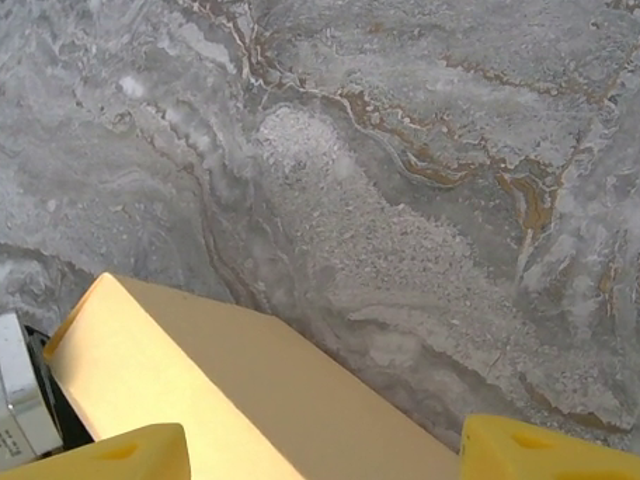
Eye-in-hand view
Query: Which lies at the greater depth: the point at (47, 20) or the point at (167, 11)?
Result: the point at (47, 20)
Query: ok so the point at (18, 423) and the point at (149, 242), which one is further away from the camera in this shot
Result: the point at (149, 242)
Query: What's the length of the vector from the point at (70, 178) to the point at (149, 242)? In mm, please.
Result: 114 mm
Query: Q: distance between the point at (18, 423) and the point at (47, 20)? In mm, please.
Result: 428 mm
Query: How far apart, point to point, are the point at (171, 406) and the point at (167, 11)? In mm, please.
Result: 311 mm
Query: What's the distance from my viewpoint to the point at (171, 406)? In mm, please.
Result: 164 mm
